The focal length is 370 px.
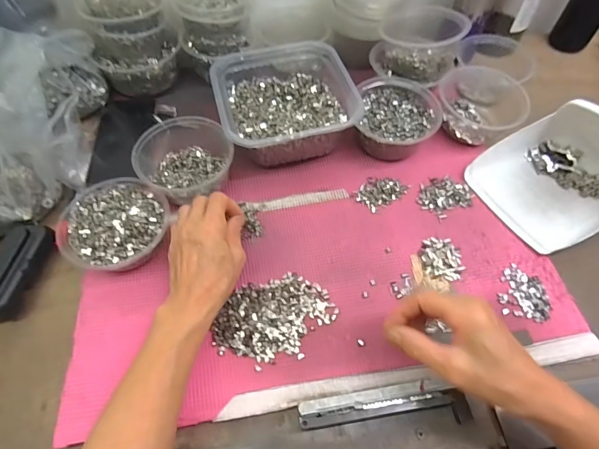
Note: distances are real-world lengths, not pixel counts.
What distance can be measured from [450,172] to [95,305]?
453mm

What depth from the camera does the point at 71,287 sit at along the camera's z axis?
1.406 ft

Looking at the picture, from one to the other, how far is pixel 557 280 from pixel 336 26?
18.13 inches

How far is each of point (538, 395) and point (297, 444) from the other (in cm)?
20.5

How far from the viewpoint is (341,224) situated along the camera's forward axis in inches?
17.79

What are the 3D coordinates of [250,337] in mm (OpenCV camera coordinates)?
(-49, 113, 373)

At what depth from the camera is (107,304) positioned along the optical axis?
40.0cm

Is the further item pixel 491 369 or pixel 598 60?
pixel 598 60

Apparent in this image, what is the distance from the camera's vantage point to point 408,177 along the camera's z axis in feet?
1.60

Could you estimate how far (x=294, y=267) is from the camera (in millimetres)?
424

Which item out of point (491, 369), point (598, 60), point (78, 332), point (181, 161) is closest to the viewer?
point (491, 369)

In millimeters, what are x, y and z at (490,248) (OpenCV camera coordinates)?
(224, 28, 433)

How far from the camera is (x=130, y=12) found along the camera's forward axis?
0.49 metres

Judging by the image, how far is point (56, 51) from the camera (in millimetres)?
498

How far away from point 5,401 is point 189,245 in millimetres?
233

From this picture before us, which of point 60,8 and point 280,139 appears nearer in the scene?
point 280,139

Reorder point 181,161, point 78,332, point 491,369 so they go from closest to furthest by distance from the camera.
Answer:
1. point 491,369
2. point 78,332
3. point 181,161

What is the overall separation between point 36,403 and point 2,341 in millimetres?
84

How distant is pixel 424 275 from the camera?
0.41 m

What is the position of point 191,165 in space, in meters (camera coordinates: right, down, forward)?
(-0.141, -0.078, 0.489)

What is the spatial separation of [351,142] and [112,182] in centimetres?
30.9

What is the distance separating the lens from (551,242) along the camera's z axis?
0.43 meters

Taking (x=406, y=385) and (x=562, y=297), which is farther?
(x=562, y=297)
